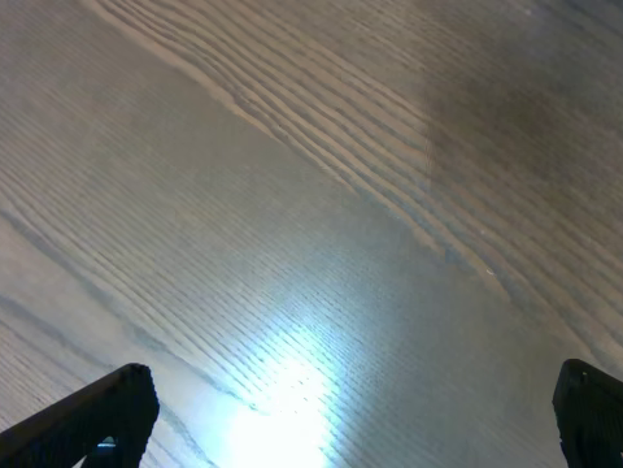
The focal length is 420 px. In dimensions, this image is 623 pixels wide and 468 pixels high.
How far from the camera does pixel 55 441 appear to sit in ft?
0.22

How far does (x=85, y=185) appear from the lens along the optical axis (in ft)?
1.22

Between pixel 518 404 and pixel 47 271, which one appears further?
pixel 47 271

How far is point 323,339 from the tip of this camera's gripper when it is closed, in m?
0.24

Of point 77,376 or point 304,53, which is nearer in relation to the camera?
point 304,53

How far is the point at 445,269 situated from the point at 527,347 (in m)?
0.08

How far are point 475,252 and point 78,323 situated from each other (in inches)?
13.14

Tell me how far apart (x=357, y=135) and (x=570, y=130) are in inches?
6.17

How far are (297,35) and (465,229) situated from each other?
0.20 meters

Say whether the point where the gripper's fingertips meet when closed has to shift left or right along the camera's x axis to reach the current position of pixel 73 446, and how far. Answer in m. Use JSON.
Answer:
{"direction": "left", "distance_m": 0.046}

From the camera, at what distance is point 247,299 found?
34.3cm

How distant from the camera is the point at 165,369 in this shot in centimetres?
35.7

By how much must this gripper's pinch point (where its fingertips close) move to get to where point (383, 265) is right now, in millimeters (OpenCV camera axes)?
(49, -10, 226)

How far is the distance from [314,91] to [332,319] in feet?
0.58

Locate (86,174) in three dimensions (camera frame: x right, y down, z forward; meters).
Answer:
(-0.190, -0.050, 0.372)

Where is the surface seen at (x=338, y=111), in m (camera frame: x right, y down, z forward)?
(0.021, -0.095, 0.328)

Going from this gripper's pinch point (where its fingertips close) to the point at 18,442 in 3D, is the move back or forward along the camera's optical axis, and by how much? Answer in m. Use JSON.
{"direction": "back", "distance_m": 0.031}

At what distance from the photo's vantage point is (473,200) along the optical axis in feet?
1.01

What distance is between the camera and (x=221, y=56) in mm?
347

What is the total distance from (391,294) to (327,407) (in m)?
0.10

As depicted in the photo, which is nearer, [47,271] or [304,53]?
[304,53]

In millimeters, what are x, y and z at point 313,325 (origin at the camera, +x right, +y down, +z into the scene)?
(2, 72, 332)

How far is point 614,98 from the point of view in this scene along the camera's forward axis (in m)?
0.29

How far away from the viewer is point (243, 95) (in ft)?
1.13

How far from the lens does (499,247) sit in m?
0.30
